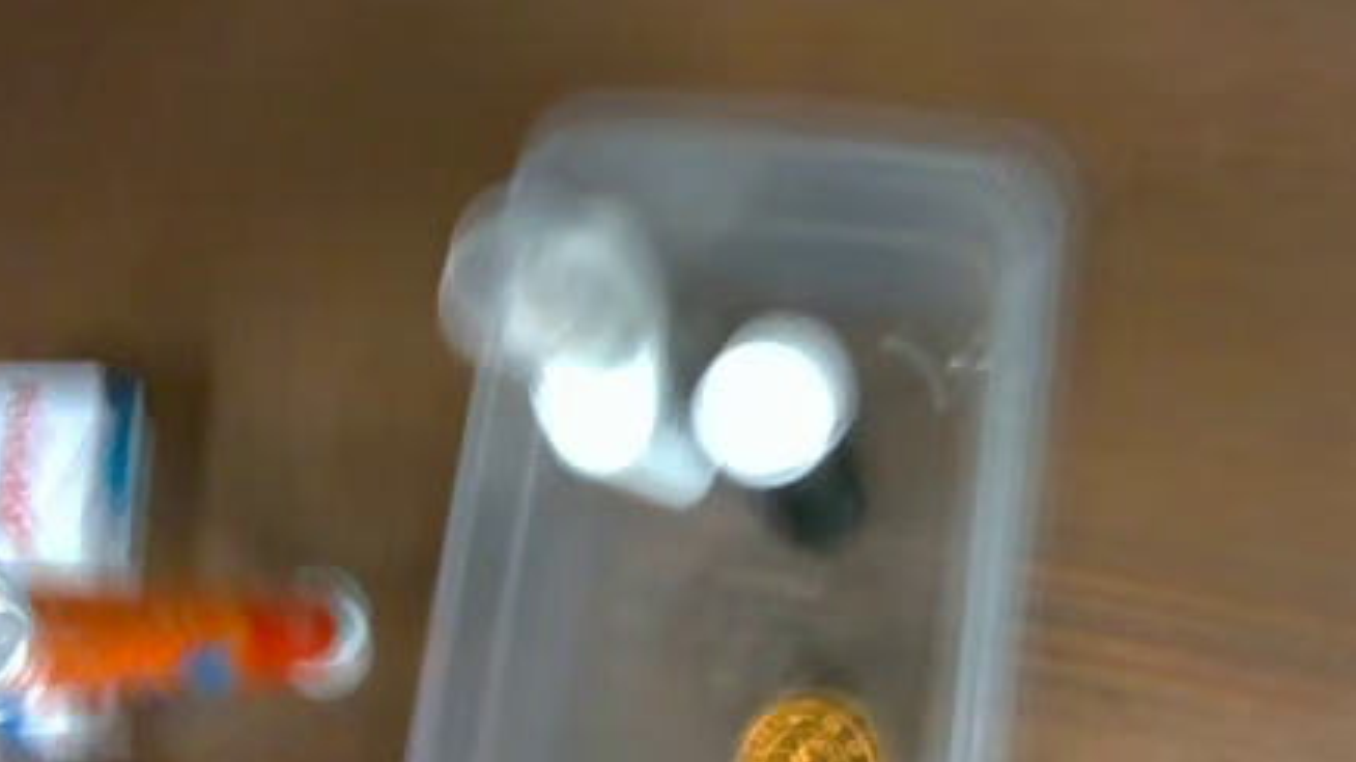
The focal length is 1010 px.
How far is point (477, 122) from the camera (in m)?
0.370
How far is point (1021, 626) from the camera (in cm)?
32.1
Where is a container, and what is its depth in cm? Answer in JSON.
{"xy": [636, 617], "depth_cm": 33.6}
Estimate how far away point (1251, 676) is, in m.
0.311
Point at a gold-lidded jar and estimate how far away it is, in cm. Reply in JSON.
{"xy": [810, 748], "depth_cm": 27.0}
